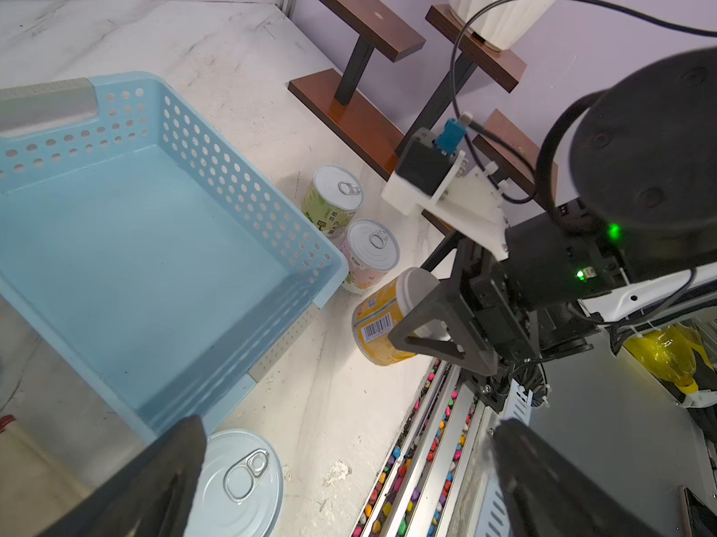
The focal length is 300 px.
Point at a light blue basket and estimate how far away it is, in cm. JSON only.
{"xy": [232, 186], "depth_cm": 34.8}
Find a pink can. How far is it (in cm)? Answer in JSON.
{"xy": [369, 255], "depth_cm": 37.1}
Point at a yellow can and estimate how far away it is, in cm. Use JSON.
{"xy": [237, 478], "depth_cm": 21.0}
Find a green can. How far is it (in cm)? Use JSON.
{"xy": [335, 195], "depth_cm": 39.7}
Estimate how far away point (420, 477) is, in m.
0.335
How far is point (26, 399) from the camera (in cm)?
22.3
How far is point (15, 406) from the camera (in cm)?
21.9
